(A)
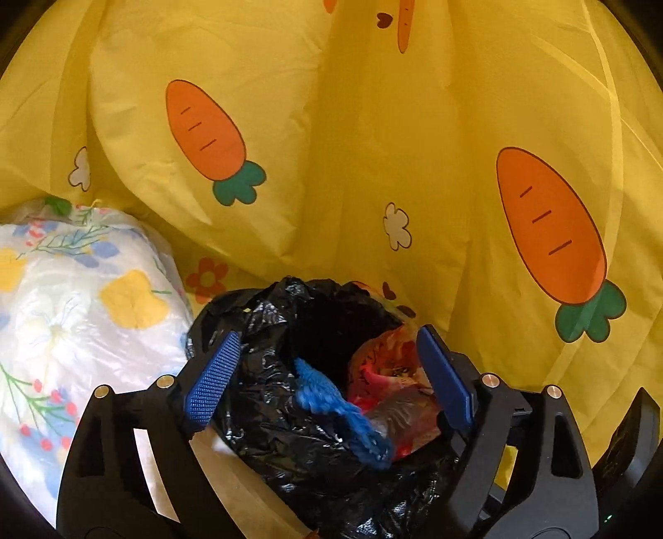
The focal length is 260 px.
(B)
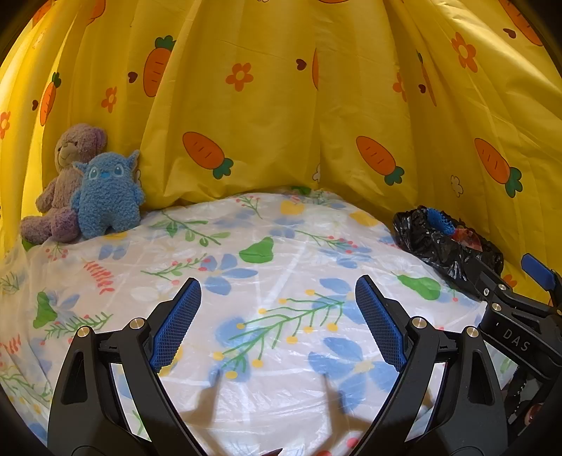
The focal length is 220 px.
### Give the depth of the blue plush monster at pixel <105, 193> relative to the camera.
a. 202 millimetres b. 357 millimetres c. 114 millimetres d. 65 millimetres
b. 357 millimetres

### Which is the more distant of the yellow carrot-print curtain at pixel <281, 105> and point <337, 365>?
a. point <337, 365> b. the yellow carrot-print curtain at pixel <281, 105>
b. the yellow carrot-print curtain at pixel <281, 105>

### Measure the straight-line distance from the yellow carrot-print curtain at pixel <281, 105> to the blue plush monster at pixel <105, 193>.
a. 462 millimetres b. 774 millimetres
a. 462 millimetres

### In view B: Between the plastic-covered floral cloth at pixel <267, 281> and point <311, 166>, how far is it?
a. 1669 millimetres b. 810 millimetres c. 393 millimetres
c. 393 millimetres

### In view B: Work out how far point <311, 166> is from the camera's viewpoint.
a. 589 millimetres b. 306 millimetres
a. 589 millimetres

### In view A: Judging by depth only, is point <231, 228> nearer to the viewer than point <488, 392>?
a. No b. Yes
a. No

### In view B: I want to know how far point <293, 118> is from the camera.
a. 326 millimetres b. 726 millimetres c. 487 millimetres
c. 487 millimetres

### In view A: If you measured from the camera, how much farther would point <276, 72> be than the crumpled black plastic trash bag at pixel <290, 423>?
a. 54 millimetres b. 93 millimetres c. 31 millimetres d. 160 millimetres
a. 54 millimetres

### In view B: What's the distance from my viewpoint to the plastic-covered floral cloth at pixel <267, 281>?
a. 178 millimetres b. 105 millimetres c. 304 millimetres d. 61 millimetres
c. 304 millimetres

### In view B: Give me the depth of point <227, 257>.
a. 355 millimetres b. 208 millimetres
a. 355 millimetres

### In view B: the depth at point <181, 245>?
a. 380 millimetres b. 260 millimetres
a. 380 millimetres

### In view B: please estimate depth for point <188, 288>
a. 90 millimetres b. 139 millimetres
a. 90 millimetres

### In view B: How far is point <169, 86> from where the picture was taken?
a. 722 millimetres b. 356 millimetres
b. 356 millimetres

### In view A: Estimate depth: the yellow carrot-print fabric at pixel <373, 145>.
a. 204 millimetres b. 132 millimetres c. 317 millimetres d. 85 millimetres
c. 317 millimetres

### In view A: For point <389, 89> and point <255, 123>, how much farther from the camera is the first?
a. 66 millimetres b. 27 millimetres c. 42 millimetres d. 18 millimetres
c. 42 millimetres

